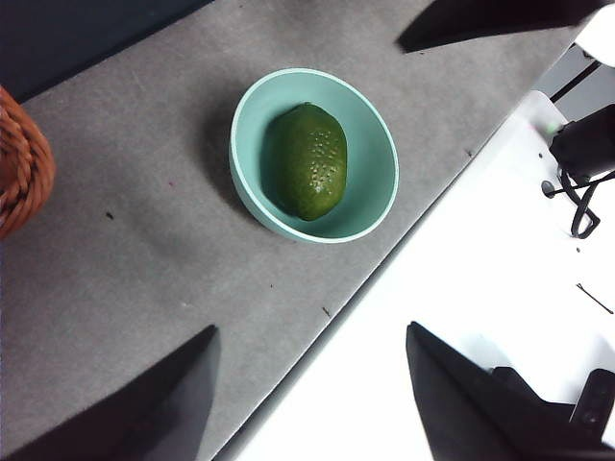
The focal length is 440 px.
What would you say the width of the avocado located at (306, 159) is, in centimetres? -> 4.8 cm
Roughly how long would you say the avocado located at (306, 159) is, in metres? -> 0.081 m
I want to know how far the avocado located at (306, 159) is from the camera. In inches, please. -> 11.2 in
